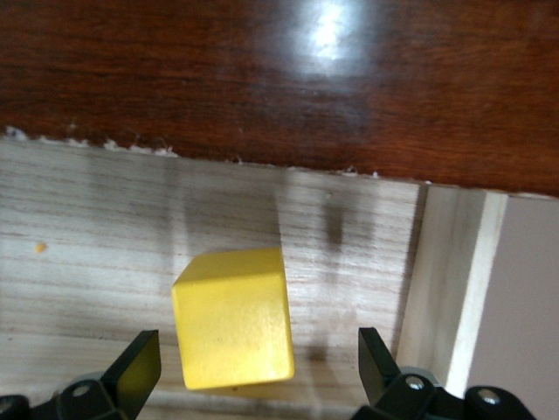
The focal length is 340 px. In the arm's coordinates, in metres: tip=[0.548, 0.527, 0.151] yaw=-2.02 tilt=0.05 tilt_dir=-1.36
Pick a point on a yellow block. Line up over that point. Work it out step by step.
Yellow block: pixel (233, 319)
Where the gripper would land: (259, 334)
Offset right in the image ≈ -0.011 m
Offset up in the image ≈ 0.014 m
Image right, in the arm's axes = (cos(yaw), sin(yaw)) = (cos(-2.02), sin(-2.02)) = (-0.434, -0.901)
Image up, in the arm's axes = (-sin(yaw), cos(yaw)) = (0.901, -0.434)
Move = offset right × image right + offset up × image up = -0.011 × (-0.434, -0.901) + 0.014 × (0.901, -0.434) = (0.017, 0.004) m
Target = tip + move = (0.548, 0.527) + (0.017, 0.004) = (0.565, 0.531) m
Length of the move = √(0.017² + 0.004²) = 0.017 m
Lined up before moving (within 0.02 m)? 0.017 < 0.02, so yes
